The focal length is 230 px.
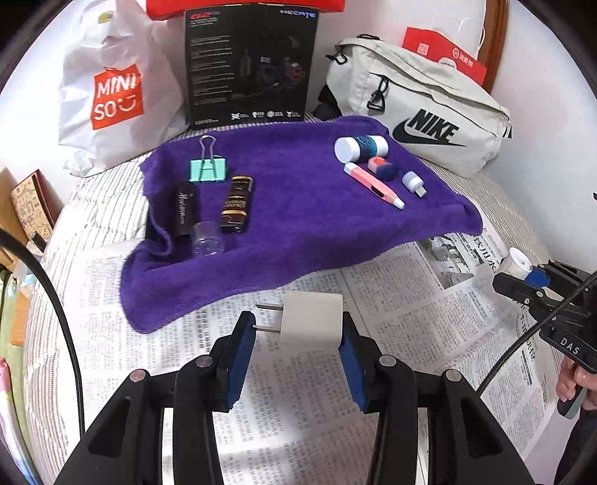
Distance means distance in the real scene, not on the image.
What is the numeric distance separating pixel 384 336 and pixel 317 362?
0.056 metres

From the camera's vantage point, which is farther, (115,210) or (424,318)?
(115,210)

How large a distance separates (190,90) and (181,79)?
2.8 cm

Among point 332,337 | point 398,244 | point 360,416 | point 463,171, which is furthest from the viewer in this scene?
point 463,171

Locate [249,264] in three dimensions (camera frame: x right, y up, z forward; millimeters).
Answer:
(-31, -4, 153)

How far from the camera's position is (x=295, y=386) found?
0.436ft

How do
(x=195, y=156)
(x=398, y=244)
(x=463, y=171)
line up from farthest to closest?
(x=463, y=171) > (x=195, y=156) > (x=398, y=244)

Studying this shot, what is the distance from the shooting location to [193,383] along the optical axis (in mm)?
62

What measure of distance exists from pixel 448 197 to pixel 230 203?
0.823ft

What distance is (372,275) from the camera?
19.2 cm

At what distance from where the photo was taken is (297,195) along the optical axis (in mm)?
236

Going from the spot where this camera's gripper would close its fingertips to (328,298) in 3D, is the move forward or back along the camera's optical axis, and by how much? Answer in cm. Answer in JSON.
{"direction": "back", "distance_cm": 2.2}

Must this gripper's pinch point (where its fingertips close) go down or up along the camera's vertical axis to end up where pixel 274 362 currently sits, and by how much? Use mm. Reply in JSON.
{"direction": "down", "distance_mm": 34}

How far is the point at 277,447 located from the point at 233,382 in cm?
7.9

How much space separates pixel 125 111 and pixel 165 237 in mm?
226

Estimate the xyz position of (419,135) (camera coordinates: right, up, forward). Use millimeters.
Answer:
(213, 211, 308)

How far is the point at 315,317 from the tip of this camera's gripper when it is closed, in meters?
0.030

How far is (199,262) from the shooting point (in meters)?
0.142

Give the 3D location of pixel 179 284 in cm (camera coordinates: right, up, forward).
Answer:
(-7.7, -1.7, 14.0)

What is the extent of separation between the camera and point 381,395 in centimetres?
6.4

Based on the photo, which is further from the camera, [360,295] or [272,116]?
[272,116]

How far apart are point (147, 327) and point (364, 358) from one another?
15.0 centimetres

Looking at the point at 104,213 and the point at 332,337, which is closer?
the point at 332,337

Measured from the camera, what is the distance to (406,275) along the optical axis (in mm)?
195

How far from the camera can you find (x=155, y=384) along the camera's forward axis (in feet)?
0.208

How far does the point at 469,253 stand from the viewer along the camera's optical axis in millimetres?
221

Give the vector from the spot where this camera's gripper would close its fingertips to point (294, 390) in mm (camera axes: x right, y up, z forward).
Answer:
(0, -50, 1)
